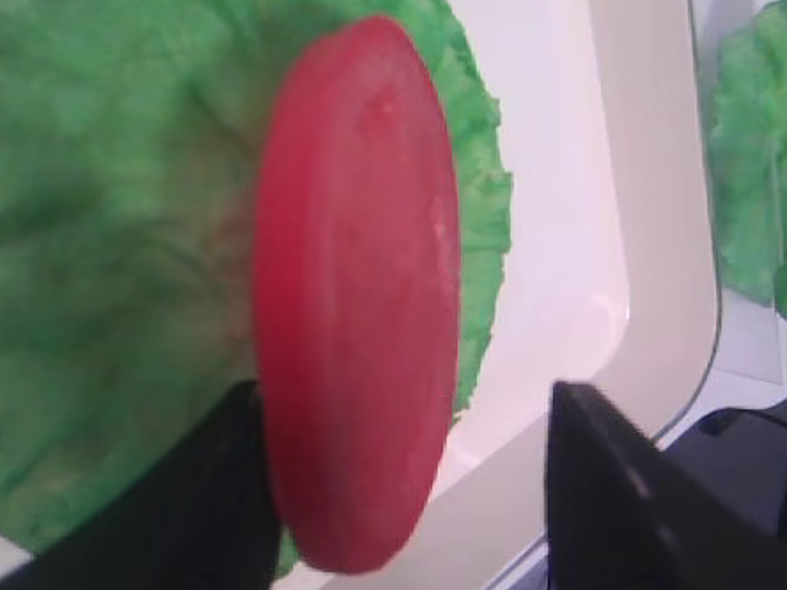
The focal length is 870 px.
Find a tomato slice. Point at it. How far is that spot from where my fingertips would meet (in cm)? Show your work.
Where the fingertips would meet: at (419, 414), depth: about 12.1 cm
Tomato slice: at (357, 263), depth: about 11.9 cm
Forward = object depth - fingertip depth = 11.9 - 12.1 = -0.2 cm
Right of the fingertips: about -0.9 cm
Down from the fingertips: about -2.1 cm
Distance = sqrt(forward^2 + right^2 + down^2) = sqrt((-0.2)^2 + (-0.9)^2 + (-2.1)^2) = 2.3 cm
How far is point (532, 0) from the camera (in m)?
0.220
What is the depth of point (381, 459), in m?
0.126
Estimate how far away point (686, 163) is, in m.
0.239
